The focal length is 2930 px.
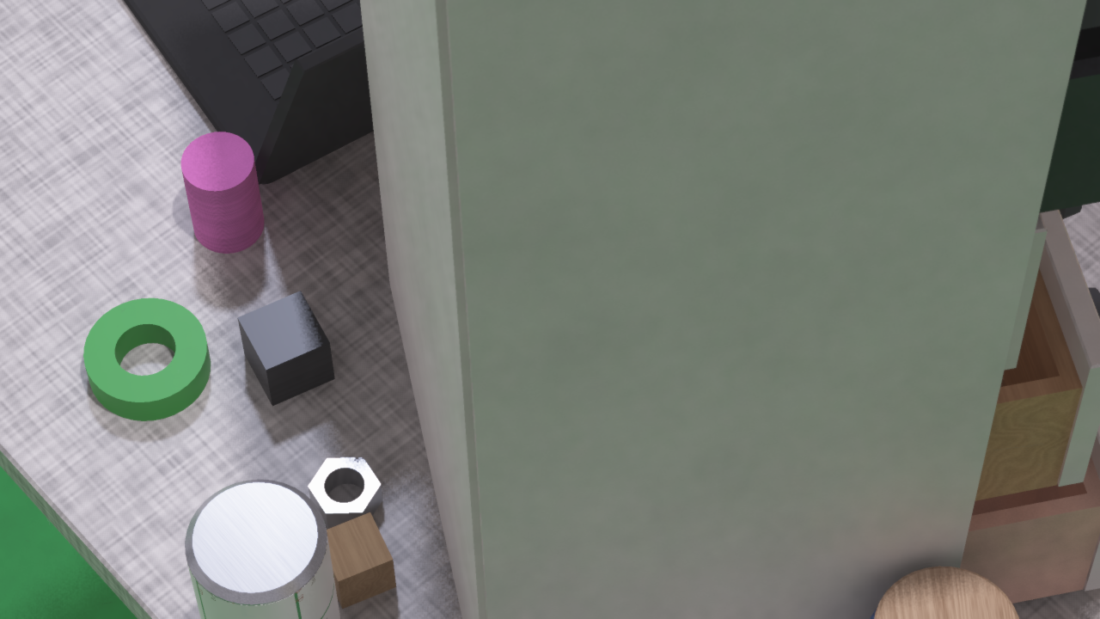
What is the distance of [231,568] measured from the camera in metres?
1.349

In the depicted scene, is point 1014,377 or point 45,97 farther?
point 45,97

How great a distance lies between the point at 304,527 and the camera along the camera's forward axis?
1.360 metres

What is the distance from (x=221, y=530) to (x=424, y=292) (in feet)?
0.529

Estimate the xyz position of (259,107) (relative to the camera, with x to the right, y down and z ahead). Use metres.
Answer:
(-0.161, -0.113, 1.631)

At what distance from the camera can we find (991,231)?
1142 millimetres

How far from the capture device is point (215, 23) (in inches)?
65.48

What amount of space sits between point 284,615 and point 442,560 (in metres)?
0.147

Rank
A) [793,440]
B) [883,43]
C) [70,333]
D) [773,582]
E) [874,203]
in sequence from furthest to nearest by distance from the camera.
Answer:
[70,333] > [773,582] > [793,440] > [874,203] > [883,43]

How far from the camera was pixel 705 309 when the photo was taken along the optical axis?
3.757ft

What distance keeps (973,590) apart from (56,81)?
0.620 m

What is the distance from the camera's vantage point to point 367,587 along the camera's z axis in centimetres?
146.7

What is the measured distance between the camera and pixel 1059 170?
114.2 cm

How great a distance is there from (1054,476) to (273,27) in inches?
21.56

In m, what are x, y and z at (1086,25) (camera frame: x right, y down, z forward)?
(0.195, -0.103, 1.065)

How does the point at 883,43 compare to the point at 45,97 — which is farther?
the point at 45,97

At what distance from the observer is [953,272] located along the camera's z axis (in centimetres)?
116.1

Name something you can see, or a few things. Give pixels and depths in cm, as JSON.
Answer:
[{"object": "block", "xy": [360, 560], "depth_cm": 145.5}]
